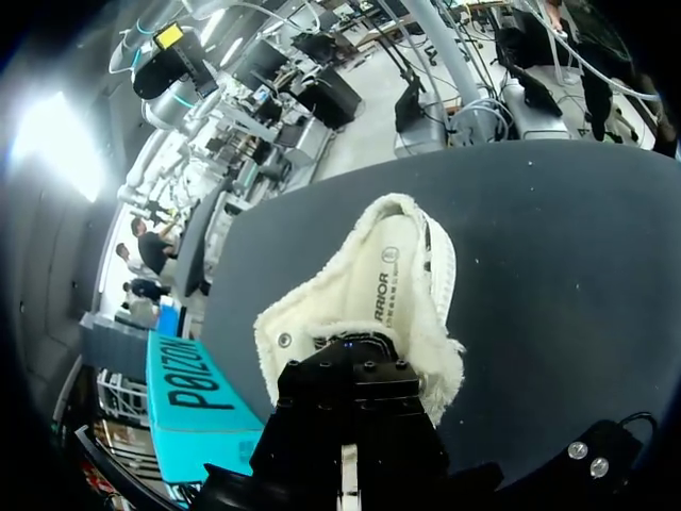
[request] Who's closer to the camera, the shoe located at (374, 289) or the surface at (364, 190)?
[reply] shoe located at (374, 289)
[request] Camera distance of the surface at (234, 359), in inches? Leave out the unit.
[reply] 13.3
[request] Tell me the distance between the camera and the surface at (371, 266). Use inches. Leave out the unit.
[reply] 6.1
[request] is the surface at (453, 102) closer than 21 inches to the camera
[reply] No.
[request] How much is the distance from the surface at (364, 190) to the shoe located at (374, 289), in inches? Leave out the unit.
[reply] 6.1
